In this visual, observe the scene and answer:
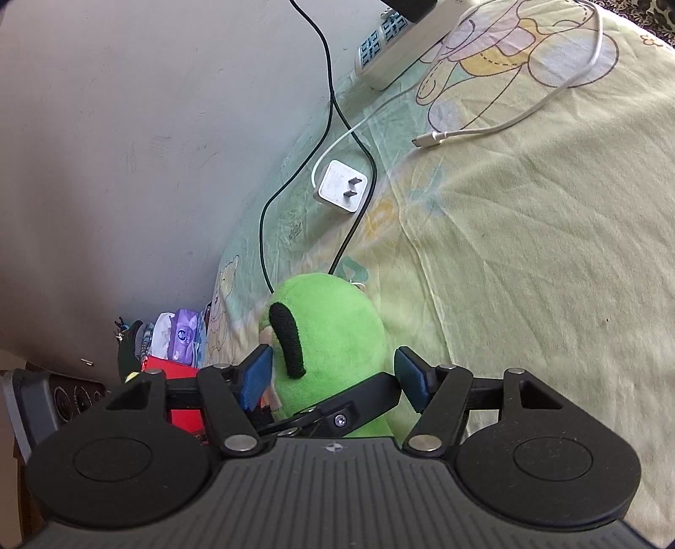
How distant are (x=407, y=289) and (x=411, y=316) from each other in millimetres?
18

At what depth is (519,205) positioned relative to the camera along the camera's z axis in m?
0.14

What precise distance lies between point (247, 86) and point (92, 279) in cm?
80.3

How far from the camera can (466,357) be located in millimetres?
142

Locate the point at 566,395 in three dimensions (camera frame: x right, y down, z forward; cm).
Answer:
(9.1, 4.8, 9.3)

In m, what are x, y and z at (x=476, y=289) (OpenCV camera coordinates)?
(0.072, 0.008, 0.150)

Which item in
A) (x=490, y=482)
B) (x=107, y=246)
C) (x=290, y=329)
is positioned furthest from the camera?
(x=107, y=246)

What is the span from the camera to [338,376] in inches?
4.93

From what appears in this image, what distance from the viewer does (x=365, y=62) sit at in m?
0.29

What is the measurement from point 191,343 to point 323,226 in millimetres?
642

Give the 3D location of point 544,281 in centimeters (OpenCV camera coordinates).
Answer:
(9.3, 0.3, 11.8)

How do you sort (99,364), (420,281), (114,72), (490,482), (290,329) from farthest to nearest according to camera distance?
1. (99,364)
2. (114,72)
3. (420,281)
4. (290,329)
5. (490,482)

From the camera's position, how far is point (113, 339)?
1.15m

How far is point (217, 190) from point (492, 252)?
567 millimetres

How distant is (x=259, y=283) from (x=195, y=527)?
41.0cm

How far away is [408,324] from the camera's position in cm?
18.2

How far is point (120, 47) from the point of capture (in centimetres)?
31.0

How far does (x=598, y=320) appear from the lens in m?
0.09

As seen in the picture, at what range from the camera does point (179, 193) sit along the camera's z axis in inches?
22.96

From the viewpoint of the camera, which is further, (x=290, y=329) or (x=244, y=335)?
(x=244, y=335)

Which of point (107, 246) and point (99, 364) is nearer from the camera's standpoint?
point (107, 246)

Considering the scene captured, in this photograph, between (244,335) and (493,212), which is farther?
(244,335)
